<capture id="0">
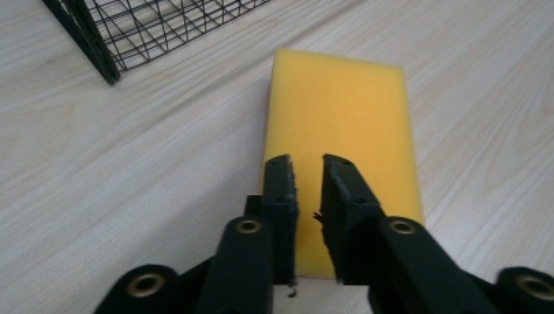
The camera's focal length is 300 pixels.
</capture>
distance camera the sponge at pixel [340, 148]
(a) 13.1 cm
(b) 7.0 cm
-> a
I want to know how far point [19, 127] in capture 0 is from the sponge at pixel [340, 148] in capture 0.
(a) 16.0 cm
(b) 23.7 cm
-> a
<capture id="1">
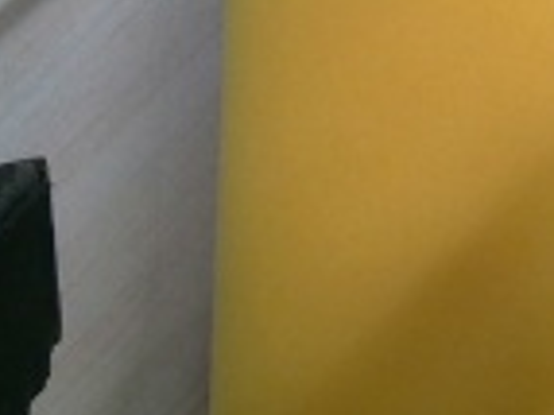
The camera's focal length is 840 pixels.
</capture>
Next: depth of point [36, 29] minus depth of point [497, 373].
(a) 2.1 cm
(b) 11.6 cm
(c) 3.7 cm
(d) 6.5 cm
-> c
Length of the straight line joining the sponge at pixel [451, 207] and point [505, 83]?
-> 2.1 cm
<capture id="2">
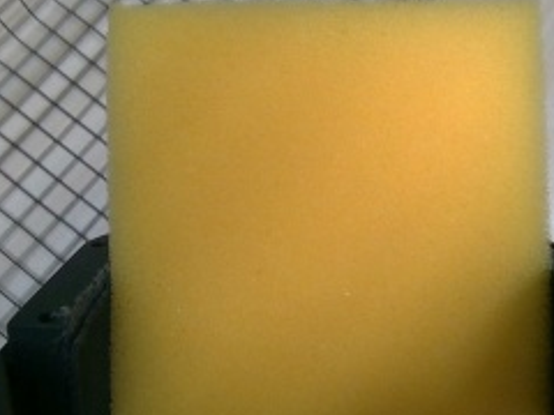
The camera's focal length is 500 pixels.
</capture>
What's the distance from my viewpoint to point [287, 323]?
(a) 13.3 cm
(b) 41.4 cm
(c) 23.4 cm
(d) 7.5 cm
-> d
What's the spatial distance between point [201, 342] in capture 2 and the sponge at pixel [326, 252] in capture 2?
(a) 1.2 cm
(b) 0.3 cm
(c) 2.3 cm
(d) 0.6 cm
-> c
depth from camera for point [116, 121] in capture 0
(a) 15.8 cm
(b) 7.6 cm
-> a
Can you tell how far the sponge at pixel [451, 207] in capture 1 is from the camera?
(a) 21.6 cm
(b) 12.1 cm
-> b
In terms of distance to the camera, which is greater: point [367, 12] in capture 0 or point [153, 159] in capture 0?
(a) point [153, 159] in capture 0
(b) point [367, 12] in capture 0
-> b
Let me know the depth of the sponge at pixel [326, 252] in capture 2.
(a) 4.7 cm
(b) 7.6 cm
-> b
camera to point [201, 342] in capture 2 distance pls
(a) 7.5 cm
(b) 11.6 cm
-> a
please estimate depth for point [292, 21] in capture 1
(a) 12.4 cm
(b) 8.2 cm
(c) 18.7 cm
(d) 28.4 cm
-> a
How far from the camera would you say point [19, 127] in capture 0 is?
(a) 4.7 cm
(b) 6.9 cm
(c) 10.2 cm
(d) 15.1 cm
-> d
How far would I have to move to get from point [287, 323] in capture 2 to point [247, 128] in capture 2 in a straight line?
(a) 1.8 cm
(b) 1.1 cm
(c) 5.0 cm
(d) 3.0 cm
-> d
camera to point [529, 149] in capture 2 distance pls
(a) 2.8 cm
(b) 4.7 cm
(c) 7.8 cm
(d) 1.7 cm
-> c
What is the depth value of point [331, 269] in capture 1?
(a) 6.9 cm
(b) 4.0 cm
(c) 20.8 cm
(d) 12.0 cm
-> d
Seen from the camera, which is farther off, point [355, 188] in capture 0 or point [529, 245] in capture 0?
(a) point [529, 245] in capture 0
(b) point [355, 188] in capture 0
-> a
